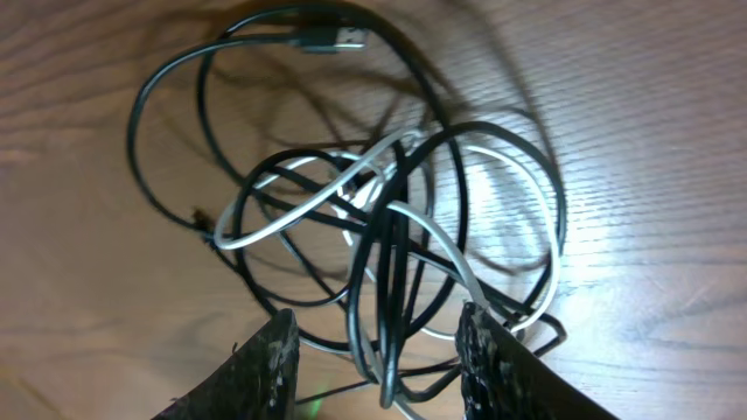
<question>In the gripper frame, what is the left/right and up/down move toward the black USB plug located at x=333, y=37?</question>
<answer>1.8 centimeters to the left, then 7.0 centimeters up</answer>
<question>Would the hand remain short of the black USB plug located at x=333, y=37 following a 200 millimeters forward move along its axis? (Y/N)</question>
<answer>N</answer>
